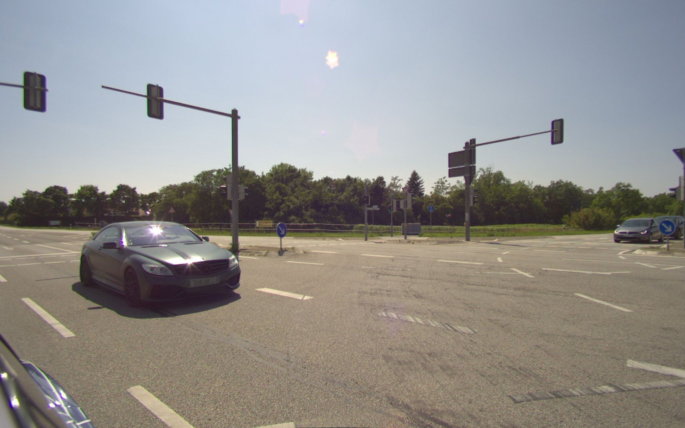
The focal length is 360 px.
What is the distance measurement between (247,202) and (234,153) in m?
64.5

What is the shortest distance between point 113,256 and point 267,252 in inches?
283

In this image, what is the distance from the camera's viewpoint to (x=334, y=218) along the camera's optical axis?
73285mm

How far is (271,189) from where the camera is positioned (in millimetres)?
73165

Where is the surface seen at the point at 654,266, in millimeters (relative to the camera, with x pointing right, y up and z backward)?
(8724, -1434, -9800)

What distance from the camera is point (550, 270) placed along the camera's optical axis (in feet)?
29.5

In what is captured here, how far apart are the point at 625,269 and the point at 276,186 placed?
69837 millimetres

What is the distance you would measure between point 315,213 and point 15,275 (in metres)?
62.9

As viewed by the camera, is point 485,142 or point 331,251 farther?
point 485,142

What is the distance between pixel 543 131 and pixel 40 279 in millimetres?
23094

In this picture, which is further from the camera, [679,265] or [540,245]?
[540,245]

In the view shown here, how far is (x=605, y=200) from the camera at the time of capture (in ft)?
192

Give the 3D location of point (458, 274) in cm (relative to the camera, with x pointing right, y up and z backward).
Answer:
(298, -146, -871)

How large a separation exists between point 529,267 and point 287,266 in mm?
6689

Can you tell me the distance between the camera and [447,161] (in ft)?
80.9

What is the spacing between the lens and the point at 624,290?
21.8ft

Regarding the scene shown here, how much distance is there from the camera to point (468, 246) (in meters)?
17.5

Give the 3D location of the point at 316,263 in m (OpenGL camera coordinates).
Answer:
(-0.65, -1.54, -11.17)

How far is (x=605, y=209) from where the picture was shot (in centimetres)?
5515

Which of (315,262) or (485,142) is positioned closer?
(315,262)

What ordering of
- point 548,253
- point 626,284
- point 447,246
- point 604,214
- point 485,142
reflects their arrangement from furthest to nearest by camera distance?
point 604,214 > point 485,142 > point 447,246 > point 548,253 > point 626,284

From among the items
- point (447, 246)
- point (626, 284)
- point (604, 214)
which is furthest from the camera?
point (604, 214)

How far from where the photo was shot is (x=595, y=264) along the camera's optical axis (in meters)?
10.3
